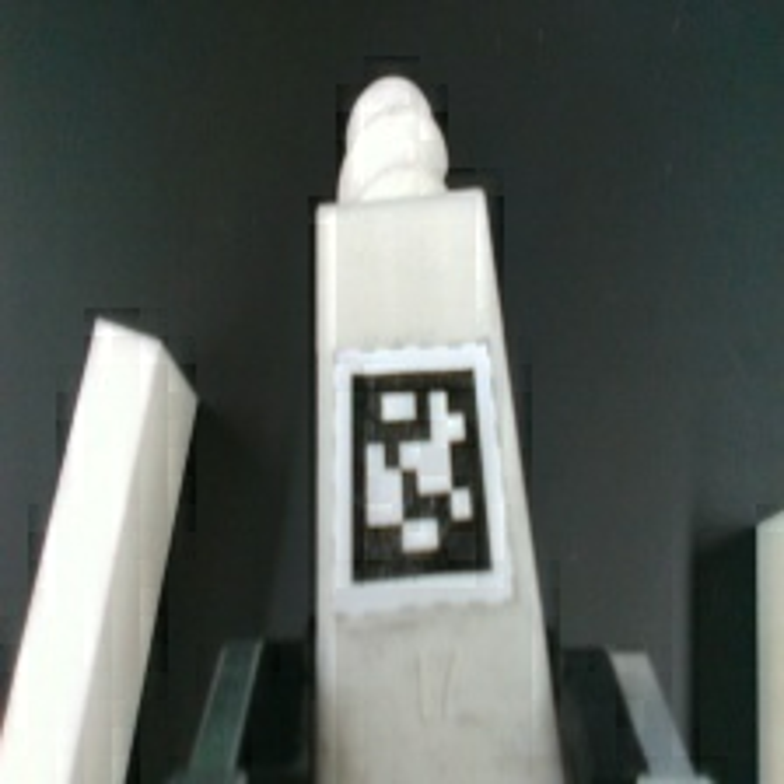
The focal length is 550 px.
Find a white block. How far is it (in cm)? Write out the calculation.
Position in the image: (92, 607)
Opposite edges: (42, 550), (162, 574)
Size in pixels = √((162 - 42)² + (574 - 550)²) = 122 px
Actual size ≈ 3.3 cm
Distance from the camera = focal length · actual size / size in pixels = 550 · 3.3 / 122 = 14.9 cm
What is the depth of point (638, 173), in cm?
20.2
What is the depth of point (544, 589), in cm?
17.4
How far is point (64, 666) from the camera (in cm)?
14.1
